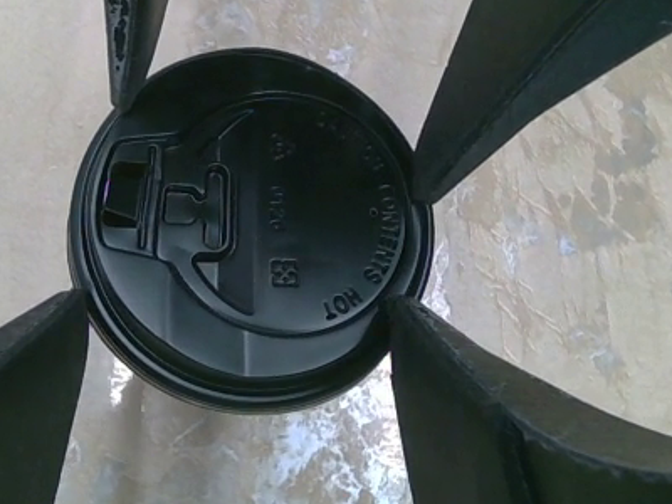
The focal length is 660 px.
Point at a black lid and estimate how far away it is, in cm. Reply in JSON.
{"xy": [246, 227], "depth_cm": 15.0}
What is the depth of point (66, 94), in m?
0.28
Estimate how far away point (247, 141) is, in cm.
15.7
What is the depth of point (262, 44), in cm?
30.0
